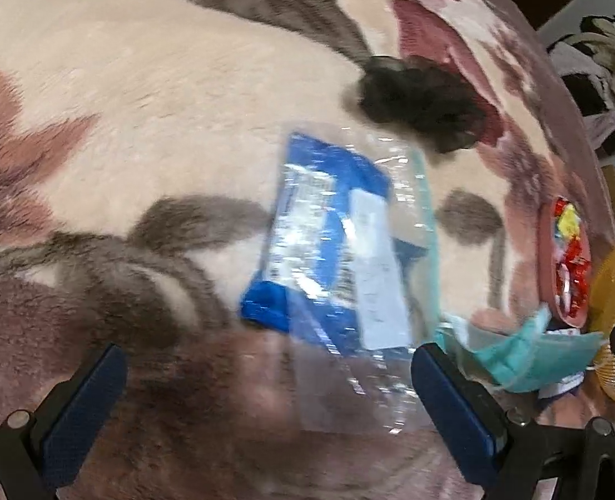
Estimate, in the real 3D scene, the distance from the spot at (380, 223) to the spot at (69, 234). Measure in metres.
0.179 meters

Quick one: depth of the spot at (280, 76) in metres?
0.216 meters

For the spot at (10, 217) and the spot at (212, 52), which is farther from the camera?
the spot at (212, 52)

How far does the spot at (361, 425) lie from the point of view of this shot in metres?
0.176 meters

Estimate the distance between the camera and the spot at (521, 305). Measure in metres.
0.257 meters

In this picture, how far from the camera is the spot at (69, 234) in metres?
0.149 meters

